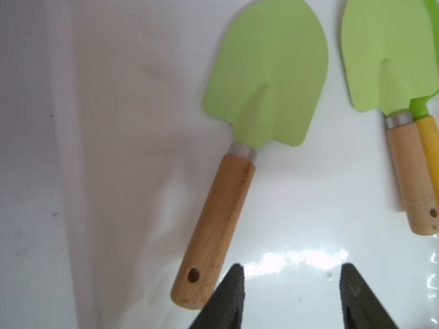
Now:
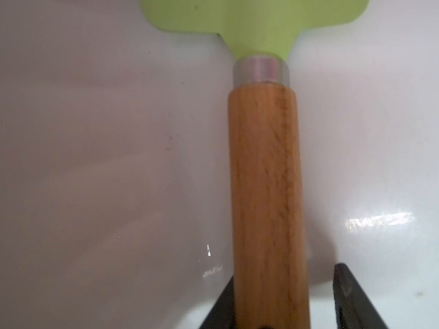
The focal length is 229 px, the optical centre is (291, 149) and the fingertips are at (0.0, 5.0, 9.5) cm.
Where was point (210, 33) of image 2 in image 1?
[227, 122]
